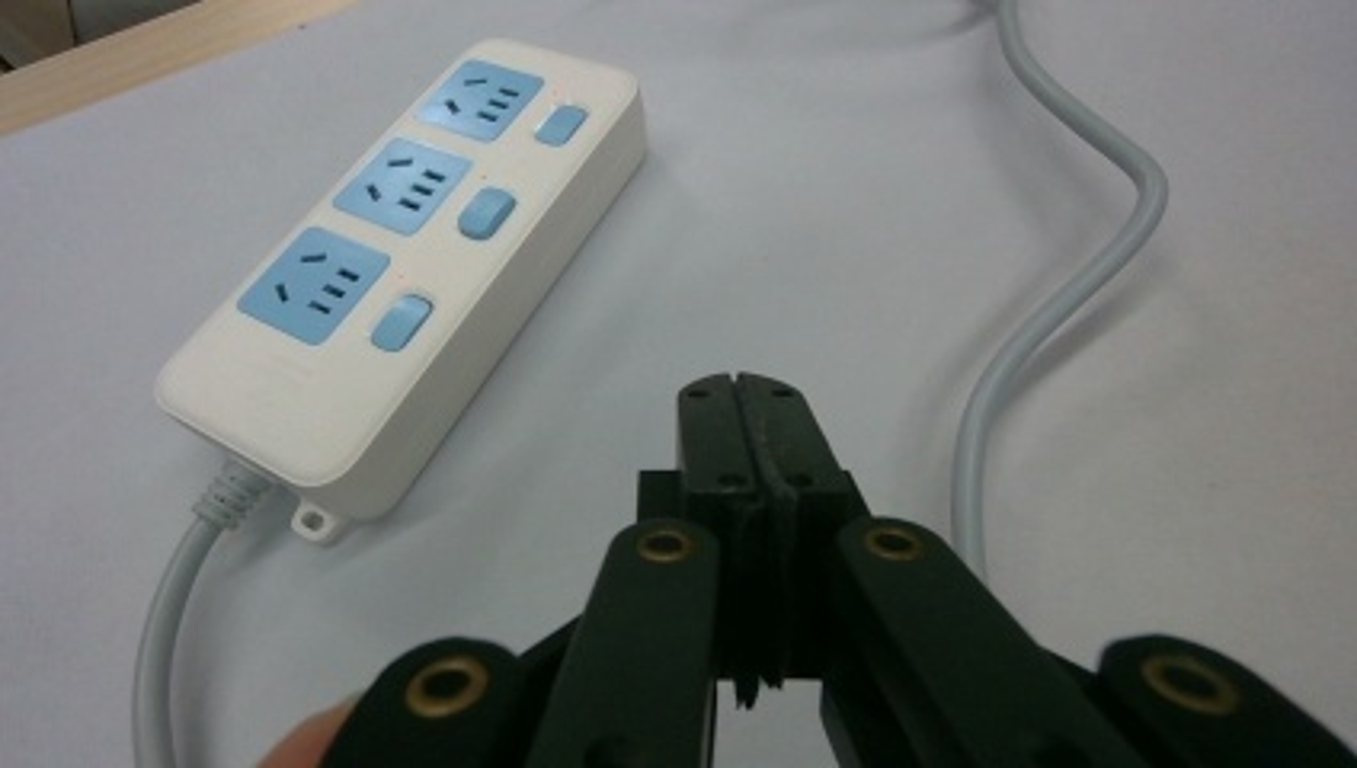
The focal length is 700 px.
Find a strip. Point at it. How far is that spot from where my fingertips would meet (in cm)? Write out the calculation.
Where the fingertips would meet: pixel (741, 424), depth: about 11.2 cm
Strip: pixel (408, 248), depth: about 20.3 cm
Forward = object depth - fingertip depth = 20.3 - 11.2 = 9.1 cm
Right of the fingertips: about -8.9 cm
Down from the fingertips: about -4.6 cm
Distance = sqrt(forward^2 + right^2 + down^2) = sqrt(9.1^2 + (-8.9)^2 + (-4.6)^2) = 13.5 cm
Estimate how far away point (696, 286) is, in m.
0.22
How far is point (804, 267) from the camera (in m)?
0.22
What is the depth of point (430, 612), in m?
0.18
